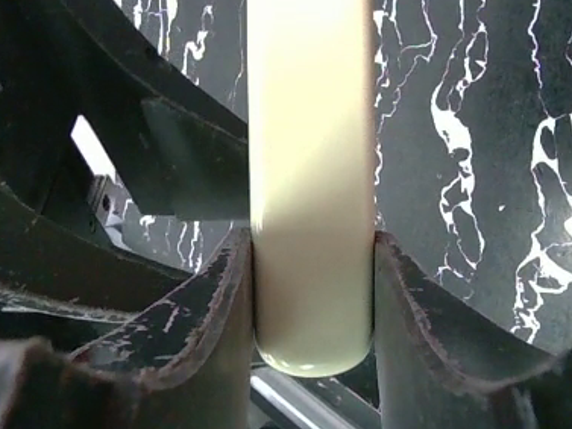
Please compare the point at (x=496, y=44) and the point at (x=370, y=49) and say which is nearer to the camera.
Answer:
The point at (x=370, y=49)
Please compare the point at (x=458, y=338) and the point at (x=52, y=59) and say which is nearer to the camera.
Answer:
The point at (x=458, y=338)
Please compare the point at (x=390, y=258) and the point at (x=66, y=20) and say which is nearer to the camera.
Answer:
The point at (x=390, y=258)
